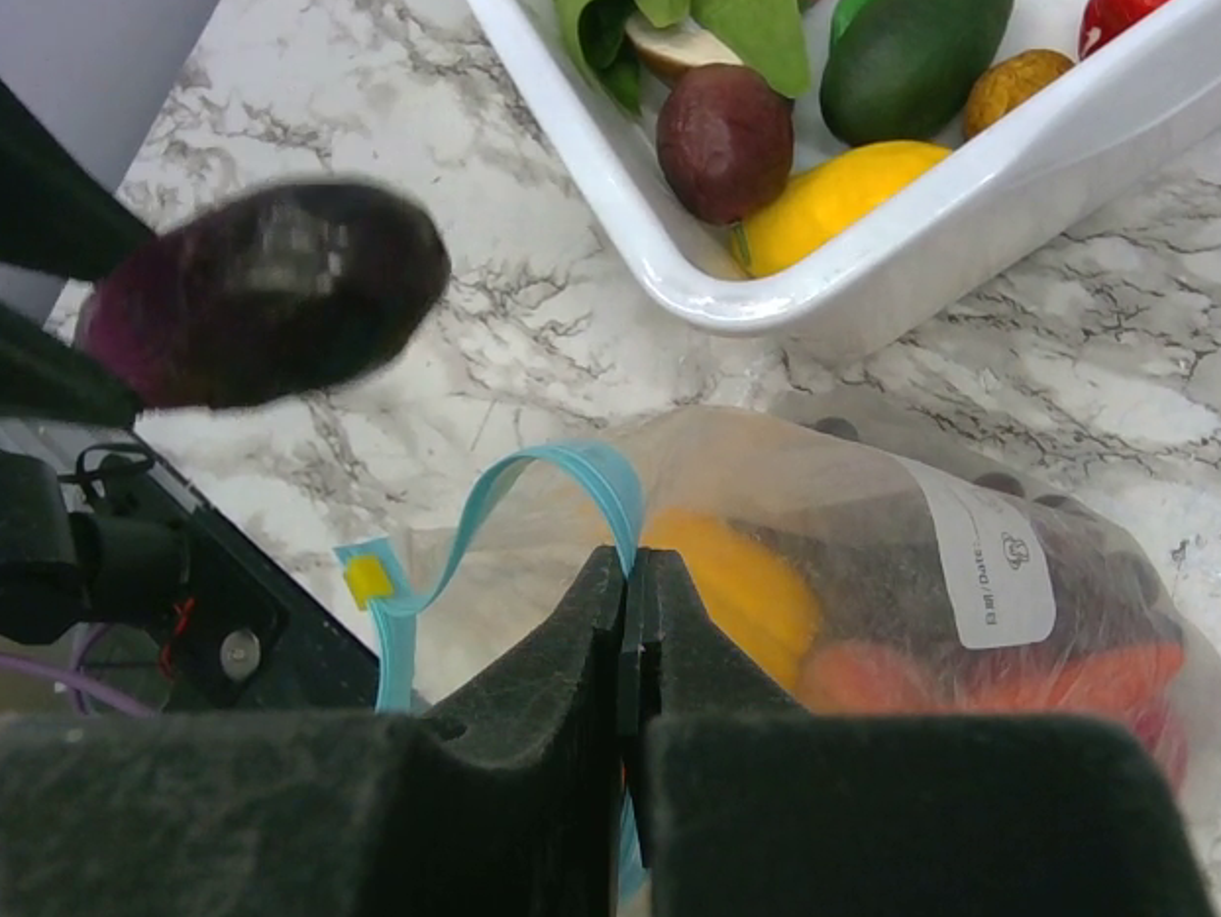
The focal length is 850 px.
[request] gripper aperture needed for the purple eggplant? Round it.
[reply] about 0.04 m
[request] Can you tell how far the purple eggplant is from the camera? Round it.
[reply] about 0.15 m
